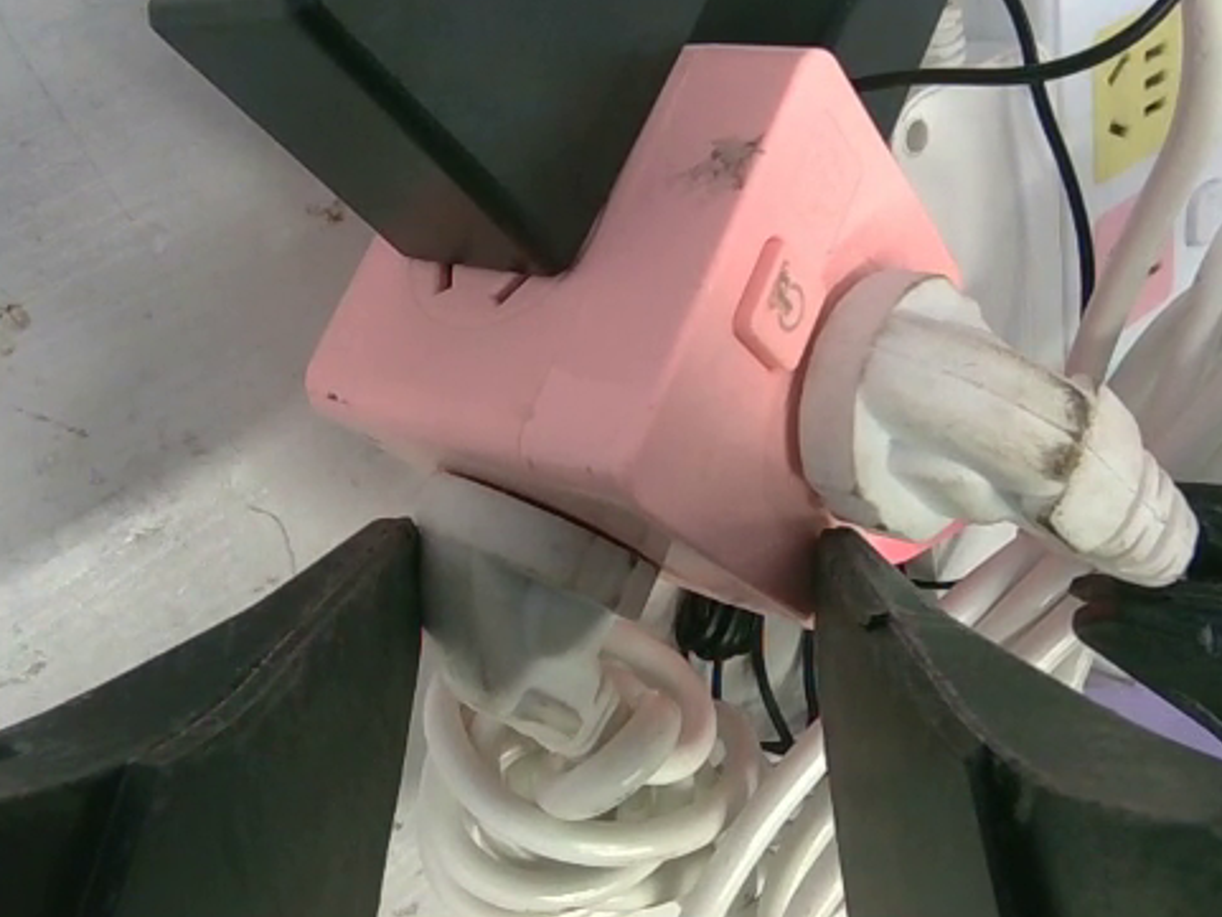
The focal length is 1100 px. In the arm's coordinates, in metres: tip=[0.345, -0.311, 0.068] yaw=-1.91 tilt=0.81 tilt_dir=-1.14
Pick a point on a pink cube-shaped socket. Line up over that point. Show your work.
Pink cube-shaped socket: at (588, 387)
Going straight down, the gripper lands at: (614, 545)
Error right in the image ~ -0.015 m
Error up in the image ~ 0.030 m
Image right, in the arm's axes = (cos(yaw), sin(yaw)) = (cos(-1.91), sin(-1.91)) = (-0.333, -0.943)
Image up, in the arm's axes = (-sin(yaw), cos(yaw)) = (0.943, -0.333)
Move = error right * image right + error up * image up = -0.015 * (-0.333, -0.943) + 0.030 * (0.943, -0.333) = (0.033, 0.004) m
New position = tip + move = (0.345, -0.311) + (0.033, 0.004) = (0.378, -0.307) m
Distance to move = sqrt(0.033**2 + 0.004**2) = 0.033 m
Lined up before the move (within 0.02 m)? 0.033 >= 0.02, so no
